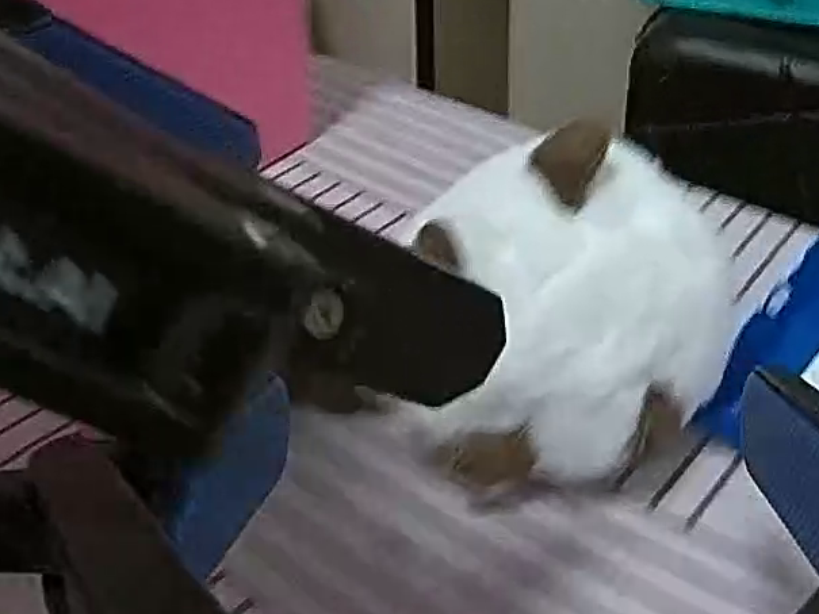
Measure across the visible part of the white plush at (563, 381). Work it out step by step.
Actual span ≈ 6.1 cm
Edges: (554, 483), (581, 202)
Apparent span = √((581 - 554)² + (483 - 202)²) = 282 px
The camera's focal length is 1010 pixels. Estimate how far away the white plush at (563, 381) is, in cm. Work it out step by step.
Depth = focal length × actual span / apparent span = 1010 × 6.1 / 282 = 21.8 cm
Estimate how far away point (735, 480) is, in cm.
22.6
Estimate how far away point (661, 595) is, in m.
0.20
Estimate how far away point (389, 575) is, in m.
0.20
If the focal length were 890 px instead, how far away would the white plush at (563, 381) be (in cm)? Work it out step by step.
Depth = focal length × actual span / apparent span = 890 × 6.1 / 282 = 19.3 cm
